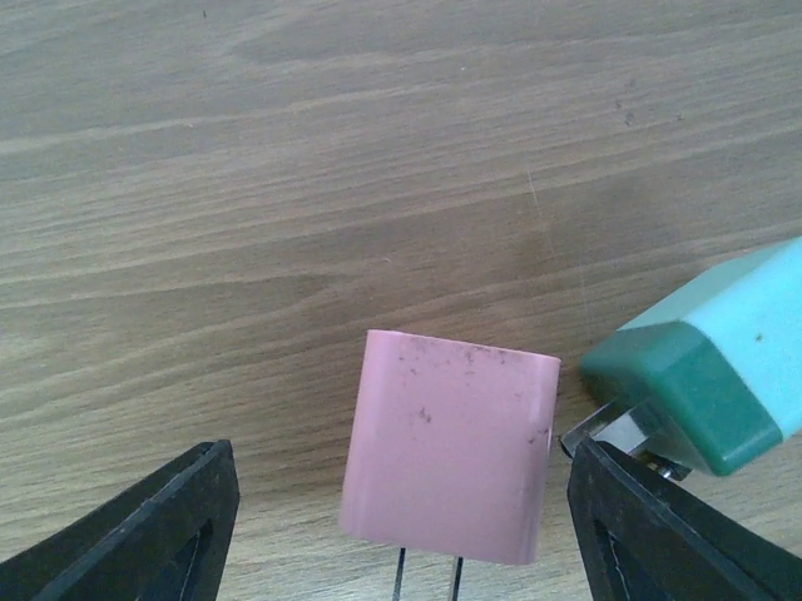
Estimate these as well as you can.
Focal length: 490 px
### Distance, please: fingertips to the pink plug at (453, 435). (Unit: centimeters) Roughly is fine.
1 cm

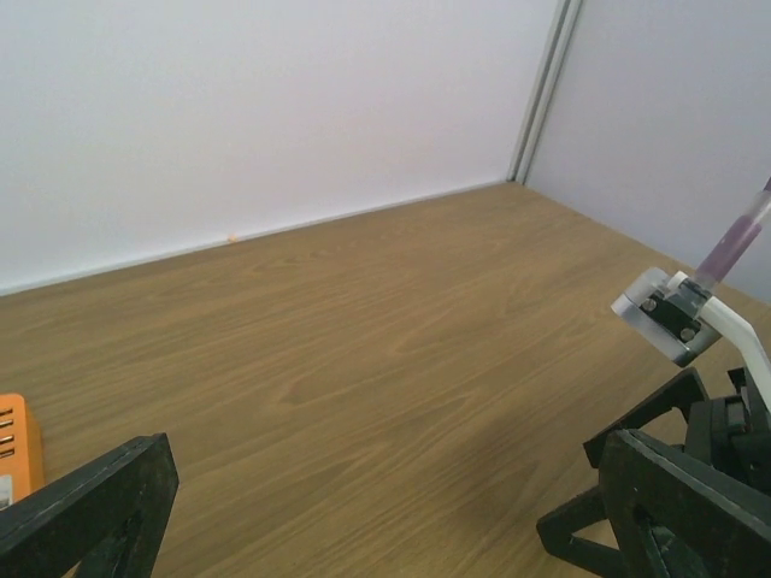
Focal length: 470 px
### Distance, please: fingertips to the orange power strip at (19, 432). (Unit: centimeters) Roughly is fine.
27 cm

